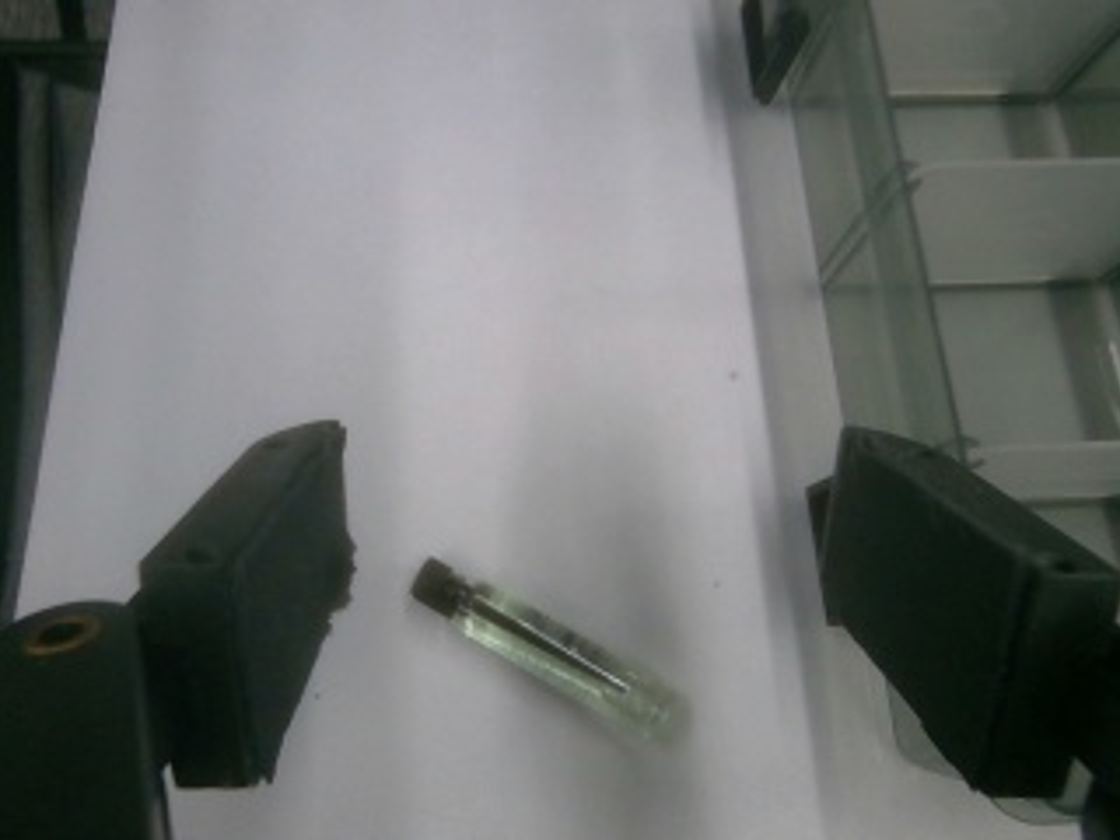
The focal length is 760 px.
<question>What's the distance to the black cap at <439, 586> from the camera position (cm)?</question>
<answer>14.5 centimetres</answer>
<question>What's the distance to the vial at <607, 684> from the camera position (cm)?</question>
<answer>14.2 centimetres</answer>
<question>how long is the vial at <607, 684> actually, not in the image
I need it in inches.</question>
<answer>2.2 inches</answer>
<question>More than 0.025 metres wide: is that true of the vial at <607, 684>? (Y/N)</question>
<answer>N</answer>
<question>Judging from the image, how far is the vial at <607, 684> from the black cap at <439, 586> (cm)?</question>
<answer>3.6 centimetres</answer>
